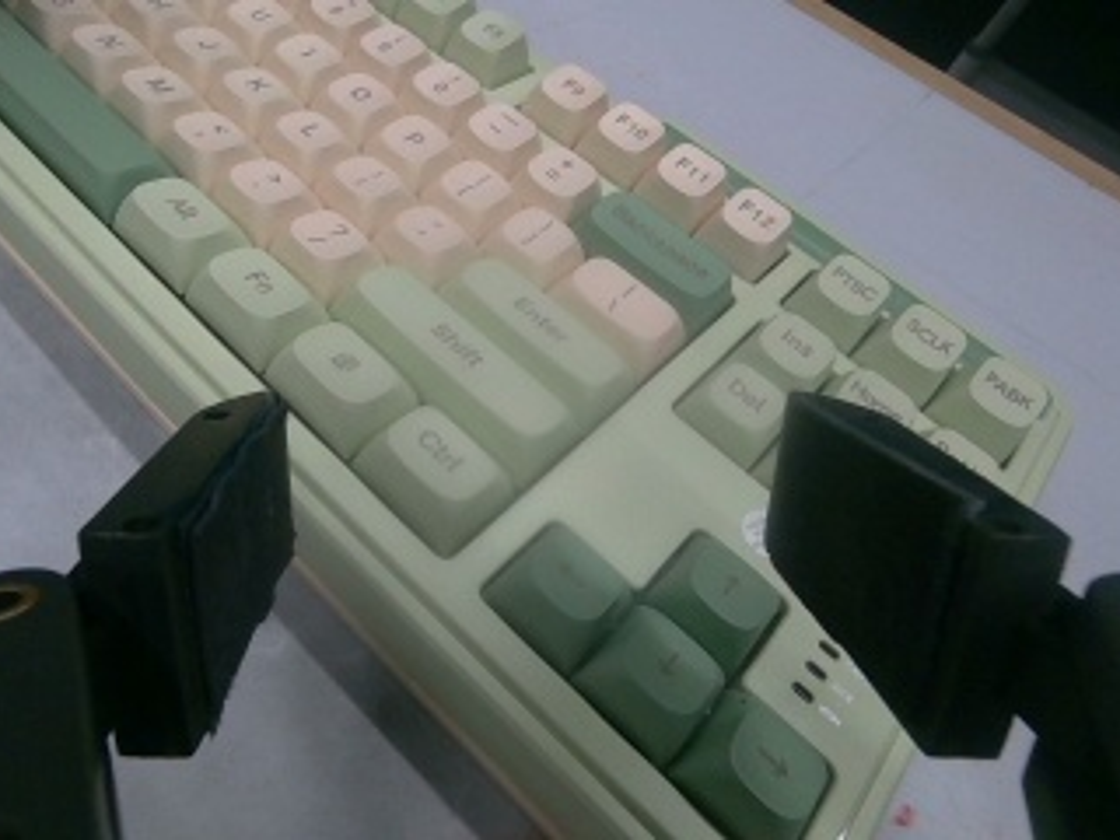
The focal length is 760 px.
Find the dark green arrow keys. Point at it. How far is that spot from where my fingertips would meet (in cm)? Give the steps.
Where the fingertips would meet: pixel (531, 464), depth ≈ 11.2 cm
Dark green arrow keys: pixel (659, 645), depth ≈ 11.4 cm
Ahead = object depth - fingertip depth = 11.4 - 11.2 = 0.2 cm
Right of the fingertips ≈ 2.0 cm
Down from the fingertips ≈ 2.7 cm
Straight-line distance = √(ahead² + right² + down²) = √(0.2² + 2.0² + 2.7²) = 3.4 cm
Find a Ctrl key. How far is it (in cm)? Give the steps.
Location: (439, 463)
Edges: (385, 427), (481, 523)
Size in pixels = √((481 - 385)² + (523 - 427)²) = 136 px
Actual size ≈ 2.2 cm
Distance from the camera = focal length × actual size / size in pixels = 760 × 2.2 / 136 = 12.3 cm
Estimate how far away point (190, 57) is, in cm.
17.4
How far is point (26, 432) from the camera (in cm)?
14.1
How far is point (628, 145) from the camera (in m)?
0.183
